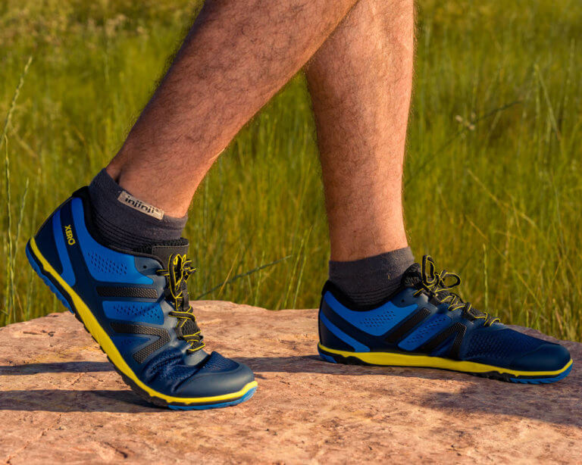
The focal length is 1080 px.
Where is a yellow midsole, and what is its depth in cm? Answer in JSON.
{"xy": [438, 362], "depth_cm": 123.7}
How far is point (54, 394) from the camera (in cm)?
110.3
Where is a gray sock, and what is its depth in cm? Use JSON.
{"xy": [129, 216], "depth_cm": 106.5}
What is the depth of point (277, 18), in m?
1.015
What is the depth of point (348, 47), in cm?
119.3
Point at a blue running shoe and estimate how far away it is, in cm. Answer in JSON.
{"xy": [434, 332], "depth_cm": 123.1}
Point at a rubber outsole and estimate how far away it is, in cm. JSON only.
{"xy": [481, 374], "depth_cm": 122.2}
